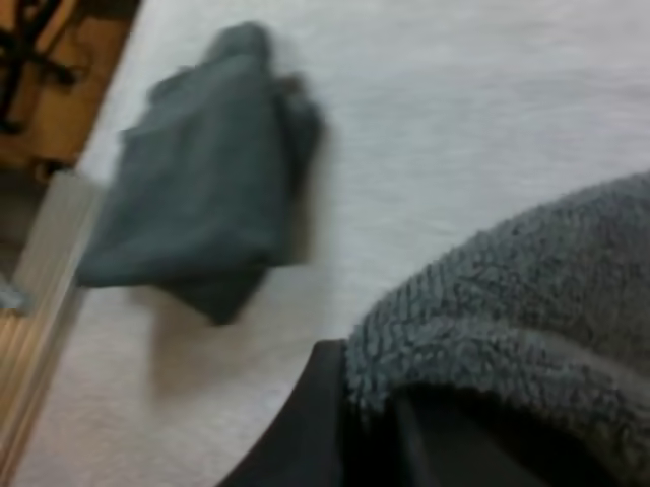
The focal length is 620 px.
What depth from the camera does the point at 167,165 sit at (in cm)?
35.3

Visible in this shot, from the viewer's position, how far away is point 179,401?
372mm

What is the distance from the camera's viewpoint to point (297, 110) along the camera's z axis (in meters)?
0.372

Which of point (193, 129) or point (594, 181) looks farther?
point (193, 129)

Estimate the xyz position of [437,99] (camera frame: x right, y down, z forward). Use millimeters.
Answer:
(55, -80, 325)

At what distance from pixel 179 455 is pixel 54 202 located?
26.1 centimetres

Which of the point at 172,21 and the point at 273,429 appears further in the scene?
the point at 172,21

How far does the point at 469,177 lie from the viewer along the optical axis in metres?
0.302

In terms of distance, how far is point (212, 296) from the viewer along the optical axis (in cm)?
36.2

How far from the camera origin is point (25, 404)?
462 mm

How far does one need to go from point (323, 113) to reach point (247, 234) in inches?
3.75

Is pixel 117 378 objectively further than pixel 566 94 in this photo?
Yes

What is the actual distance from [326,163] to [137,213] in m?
0.111

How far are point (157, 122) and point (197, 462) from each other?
0.653ft

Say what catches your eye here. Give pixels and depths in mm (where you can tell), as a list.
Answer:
- folded towel (202,192): 330 mm
- cloth (508,294)

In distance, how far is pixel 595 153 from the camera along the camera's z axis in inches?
10.62

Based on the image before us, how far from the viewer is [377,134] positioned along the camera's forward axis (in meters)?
0.342

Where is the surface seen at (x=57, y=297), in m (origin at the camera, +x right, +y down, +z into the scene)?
(-0.208, 0.034, 0.472)
